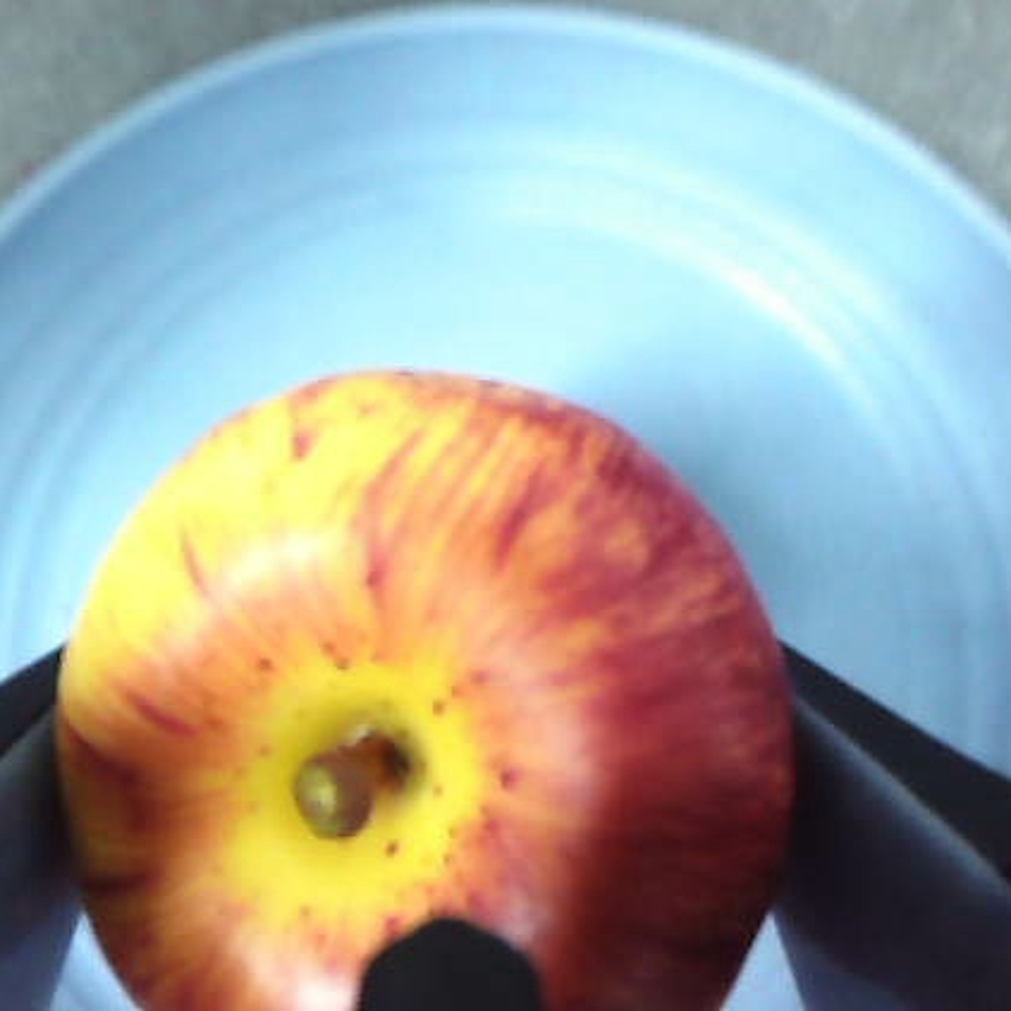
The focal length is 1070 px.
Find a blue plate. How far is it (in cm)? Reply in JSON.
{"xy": [622, 216], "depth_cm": 19.2}
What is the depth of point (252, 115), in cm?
18.0
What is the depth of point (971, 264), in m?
0.171
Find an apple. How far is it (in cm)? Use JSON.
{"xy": [421, 653], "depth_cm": 8.5}
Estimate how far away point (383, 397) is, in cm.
9.5
